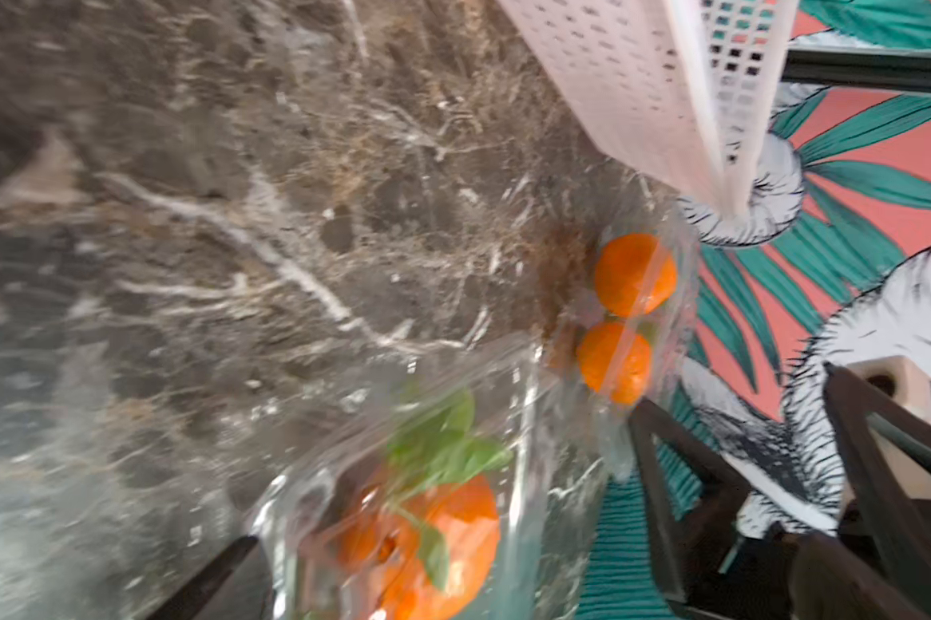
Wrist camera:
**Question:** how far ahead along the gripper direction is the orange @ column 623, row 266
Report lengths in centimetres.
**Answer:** 29.3 cm

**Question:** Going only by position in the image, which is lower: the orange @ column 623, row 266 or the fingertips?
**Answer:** the fingertips

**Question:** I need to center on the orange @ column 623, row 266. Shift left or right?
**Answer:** right

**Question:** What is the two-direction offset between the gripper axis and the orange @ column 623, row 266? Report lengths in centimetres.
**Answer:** 7.2 cm to the right, then 9.8 cm down

